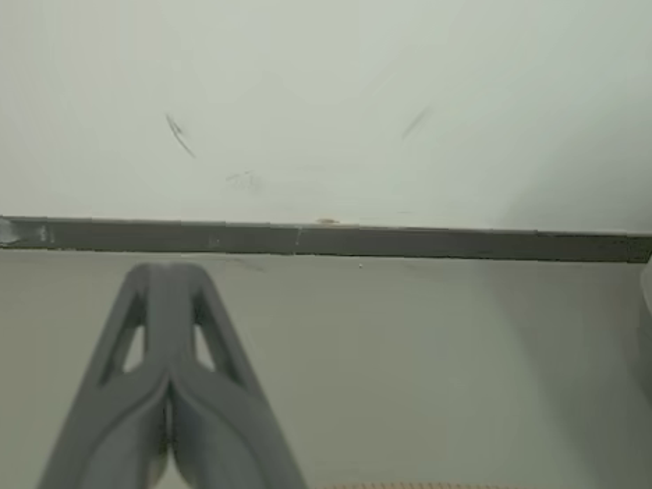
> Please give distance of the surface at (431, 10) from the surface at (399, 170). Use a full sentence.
The surface at (431, 10) and the surface at (399, 170) sit about 20.8 centimetres from each other.
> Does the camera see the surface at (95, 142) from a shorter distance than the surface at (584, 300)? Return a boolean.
true
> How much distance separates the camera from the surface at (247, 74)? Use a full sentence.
In this image, the depth of the surface at (247, 74) is roughly 77.2 centimetres.
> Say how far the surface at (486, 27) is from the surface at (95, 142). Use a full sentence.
Going straight from the surface at (486, 27) to the surface at (95, 142) covers 46.6 centimetres.
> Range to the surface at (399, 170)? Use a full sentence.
The depth of the surface at (399, 170) is 89.4 centimetres.
